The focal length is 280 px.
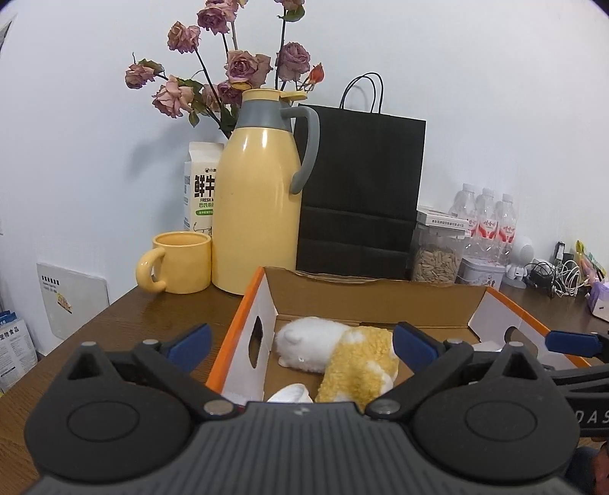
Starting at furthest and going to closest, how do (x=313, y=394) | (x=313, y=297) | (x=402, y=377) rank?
(x=313, y=297) > (x=402, y=377) > (x=313, y=394)

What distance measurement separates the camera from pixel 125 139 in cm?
61.3

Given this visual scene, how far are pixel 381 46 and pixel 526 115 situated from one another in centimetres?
43.7

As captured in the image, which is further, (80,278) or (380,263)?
(80,278)

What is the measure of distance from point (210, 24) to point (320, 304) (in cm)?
45.7

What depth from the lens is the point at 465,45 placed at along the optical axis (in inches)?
19.23

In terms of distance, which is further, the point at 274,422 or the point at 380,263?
the point at 380,263

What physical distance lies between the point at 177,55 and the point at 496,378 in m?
0.822

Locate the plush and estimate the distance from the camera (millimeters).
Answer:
(338, 360), 211 millimeters

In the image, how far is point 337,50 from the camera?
0.530 metres

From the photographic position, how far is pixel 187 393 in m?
0.063

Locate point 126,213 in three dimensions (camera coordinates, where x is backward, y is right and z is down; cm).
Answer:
(-66.7, -48.3, -11.1)

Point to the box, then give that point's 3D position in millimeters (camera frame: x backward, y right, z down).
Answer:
(381, 300), at (-352, 100, 60)

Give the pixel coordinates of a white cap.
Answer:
(292, 393)

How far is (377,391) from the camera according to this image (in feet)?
0.589

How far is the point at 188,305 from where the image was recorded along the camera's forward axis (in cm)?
36.6

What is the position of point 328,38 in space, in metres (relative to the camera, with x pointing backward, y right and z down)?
(-0.521, 0.060, -0.503)

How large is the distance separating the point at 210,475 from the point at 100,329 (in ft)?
1.081

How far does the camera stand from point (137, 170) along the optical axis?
0.635 m

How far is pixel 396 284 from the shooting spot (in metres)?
0.345
